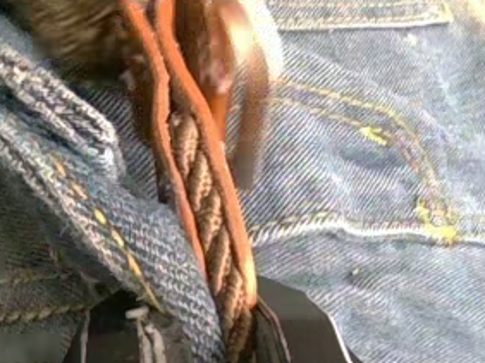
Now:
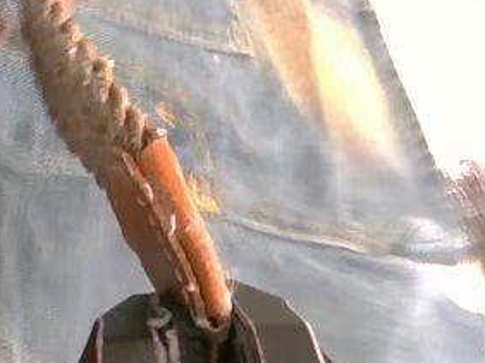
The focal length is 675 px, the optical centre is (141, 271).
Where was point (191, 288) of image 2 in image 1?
moved
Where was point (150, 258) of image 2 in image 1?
moved
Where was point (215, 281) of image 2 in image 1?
moved
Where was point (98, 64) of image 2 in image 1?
moved
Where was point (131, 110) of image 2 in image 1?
moved
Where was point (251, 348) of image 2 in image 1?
on the gripper
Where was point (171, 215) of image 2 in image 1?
moved
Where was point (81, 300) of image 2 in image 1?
out of view
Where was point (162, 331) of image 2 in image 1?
on the gripper
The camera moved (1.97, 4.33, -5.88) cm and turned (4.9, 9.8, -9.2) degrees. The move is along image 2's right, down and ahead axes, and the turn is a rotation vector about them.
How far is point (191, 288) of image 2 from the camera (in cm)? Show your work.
Same point in image 1: it moved, so can't triangulate
Estimated depth ≈ 7.8 cm
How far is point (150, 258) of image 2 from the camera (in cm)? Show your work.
Same point in image 1: it moved, so can't triangulate
Estimated depth ≈ 8.2 cm
